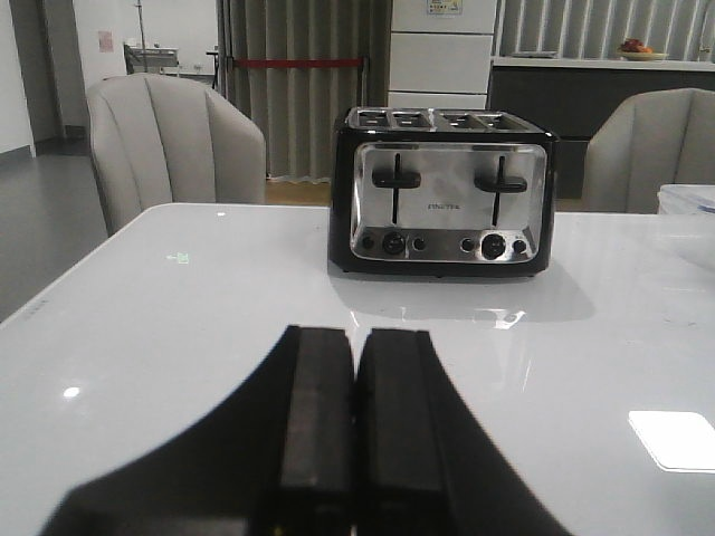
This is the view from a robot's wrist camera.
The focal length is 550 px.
the point at <250, 333> distance from viewpoint (centimeters): 52.3
the point at <342, 169> distance from viewpoint (centimeters): 61.0
the point at <287, 517> distance from viewpoint (centimeters): 7.0
the point at <137, 78> distance from viewpoint (centimeters): 148.9
the point at <130, 300> distance from viewpoint (centimeters): 58.2
the point at <551, 448> distance from viewpoint (centimeters): 38.3
measured distance the point at <250, 333> to the point at <551, 448> (centimeters): 28.0
the point at <366, 394> z distance from camera (centimeters): 9.3
